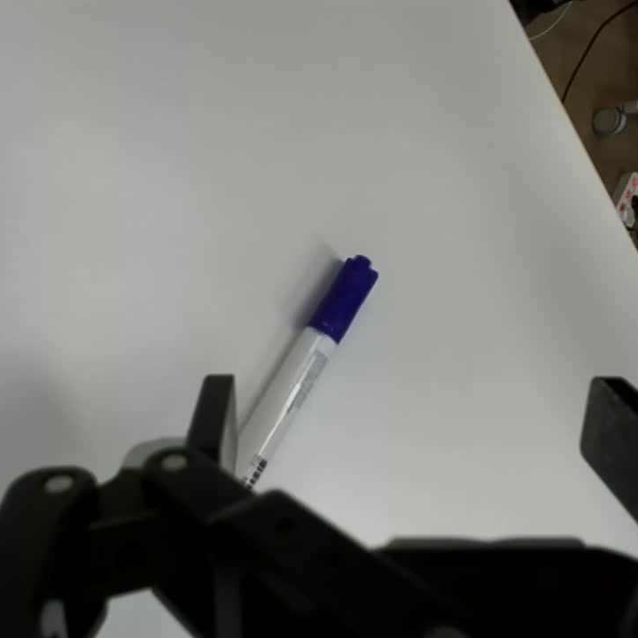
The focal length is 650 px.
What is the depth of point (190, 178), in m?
0.245
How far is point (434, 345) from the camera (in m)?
0.315
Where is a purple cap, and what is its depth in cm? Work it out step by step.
Pixel: (334, 315)
Endpoints: (324, 333), (367, 258)
Size in pixels = √((367 - 324)² + (333 - 258)²) = 86 px
True size ≈ 3.8 cm
Depth = focal length × true size / size in pixels = 650 × 3.8 / 86 = 28.7 cm
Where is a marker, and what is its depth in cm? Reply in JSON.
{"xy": [310, 353], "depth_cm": 27.3}
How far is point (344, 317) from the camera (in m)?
0.275
